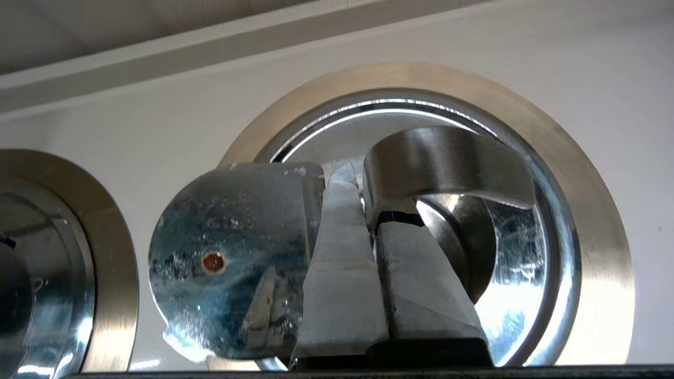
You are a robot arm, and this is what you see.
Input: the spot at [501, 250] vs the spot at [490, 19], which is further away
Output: The spot at [490, 19].
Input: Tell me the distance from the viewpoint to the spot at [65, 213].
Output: Around 0.284 metres.
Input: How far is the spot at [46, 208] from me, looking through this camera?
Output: Around 0.286 metres.
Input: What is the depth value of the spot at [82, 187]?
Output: Around 0.287 metres.
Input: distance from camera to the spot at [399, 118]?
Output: Around 0.260 metres.
